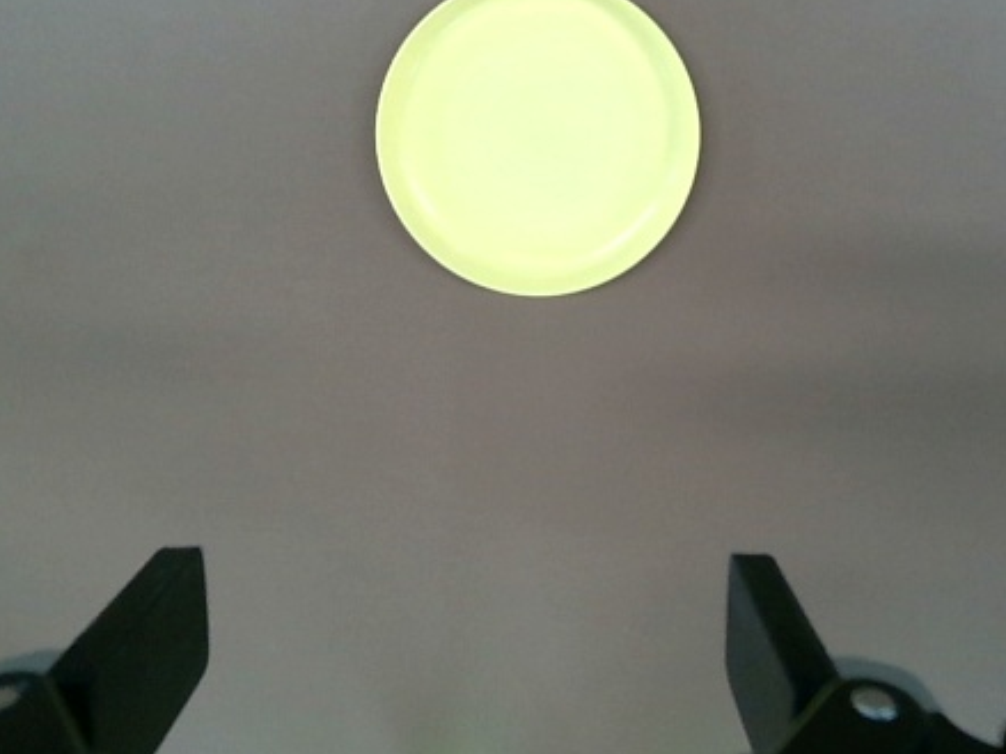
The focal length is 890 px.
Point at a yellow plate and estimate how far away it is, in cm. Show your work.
Position in the image: (537, 111)
Edges: (376, 134), (697, 134)
Size in the image = 697 - 376 = 321 px
Real size ≈ 18.6 cm
Depth = focal length * real size / size in the image = 890 * 18.6 / 321 = 51.6 cm
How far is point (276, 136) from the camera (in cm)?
53.2
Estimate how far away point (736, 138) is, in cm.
51.9
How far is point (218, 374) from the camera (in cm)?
56.9
